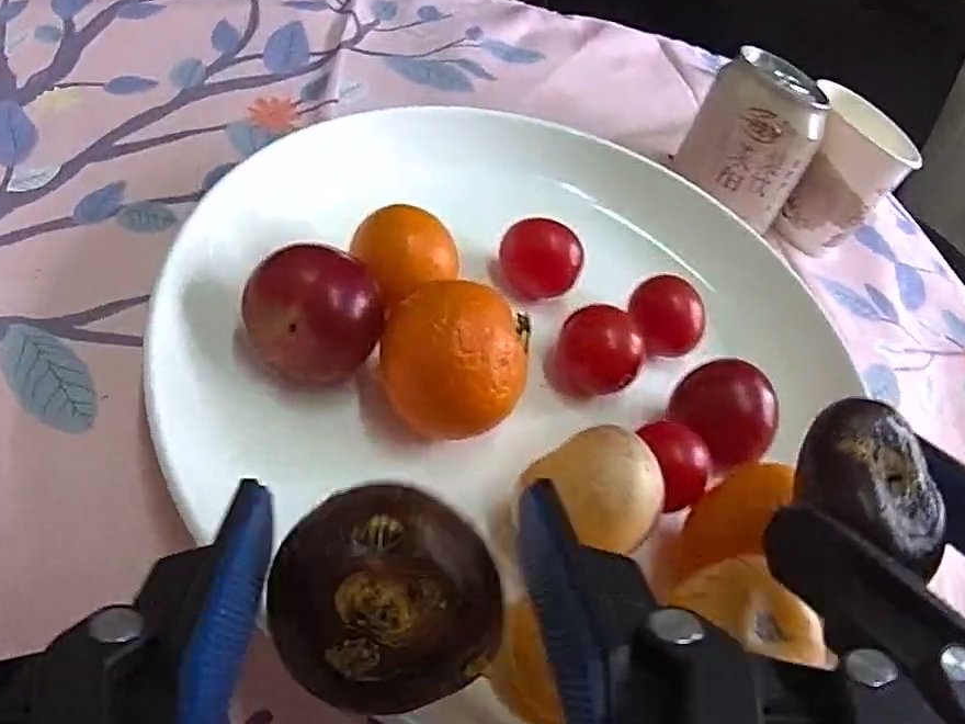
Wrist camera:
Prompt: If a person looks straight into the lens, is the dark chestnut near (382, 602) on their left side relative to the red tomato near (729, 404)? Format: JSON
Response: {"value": "no"}

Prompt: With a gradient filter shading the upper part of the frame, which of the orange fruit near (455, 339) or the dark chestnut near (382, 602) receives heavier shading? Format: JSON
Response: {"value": "the orange fruit"}

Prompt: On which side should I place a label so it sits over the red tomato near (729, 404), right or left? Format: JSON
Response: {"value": "right"}

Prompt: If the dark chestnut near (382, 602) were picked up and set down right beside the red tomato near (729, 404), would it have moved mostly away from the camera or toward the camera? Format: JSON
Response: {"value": "away from the camera"}

